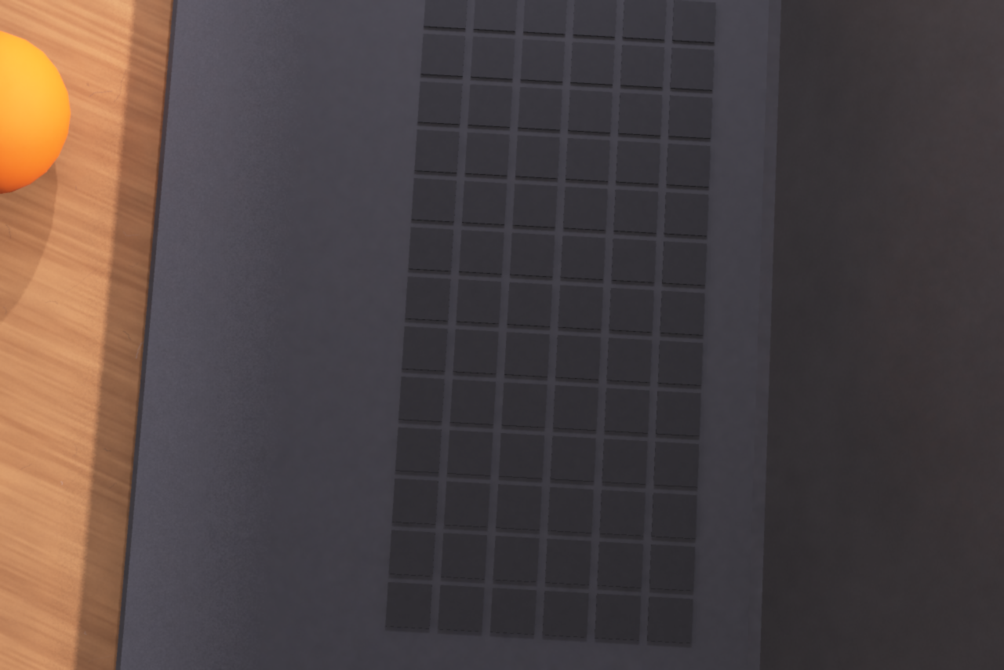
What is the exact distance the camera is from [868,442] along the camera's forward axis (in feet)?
2.623

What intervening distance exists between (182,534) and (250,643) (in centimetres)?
4.7

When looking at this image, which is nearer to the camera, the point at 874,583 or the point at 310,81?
the point at 874,583

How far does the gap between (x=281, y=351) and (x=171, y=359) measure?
1.61 inches

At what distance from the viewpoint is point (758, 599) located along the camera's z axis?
2.785ft

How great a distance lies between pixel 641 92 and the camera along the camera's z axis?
892mm

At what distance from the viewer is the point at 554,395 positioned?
86.9 cm

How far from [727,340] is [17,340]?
26.6 centimetres

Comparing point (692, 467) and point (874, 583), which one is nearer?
point (874, 583)

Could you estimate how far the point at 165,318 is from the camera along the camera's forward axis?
0.873 m

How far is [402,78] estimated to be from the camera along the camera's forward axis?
2.927ft

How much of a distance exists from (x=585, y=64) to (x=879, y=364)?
17.5cm

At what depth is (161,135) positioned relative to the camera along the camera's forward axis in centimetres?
88.8

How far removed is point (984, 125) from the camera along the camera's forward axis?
76.5 centimetres

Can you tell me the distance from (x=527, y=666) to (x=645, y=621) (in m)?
0.046

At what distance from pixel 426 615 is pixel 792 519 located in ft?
0.448

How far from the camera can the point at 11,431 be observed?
0.876 meters

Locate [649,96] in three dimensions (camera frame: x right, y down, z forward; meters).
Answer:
(0.056, -0.091, 0.891)

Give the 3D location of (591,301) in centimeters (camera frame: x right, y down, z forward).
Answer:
(3.3, -1.2, 87.5)

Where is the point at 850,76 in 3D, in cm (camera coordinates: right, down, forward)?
(12.5, -9.3, 84.1)

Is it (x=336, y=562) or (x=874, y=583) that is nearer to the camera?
(x=874, y=583)
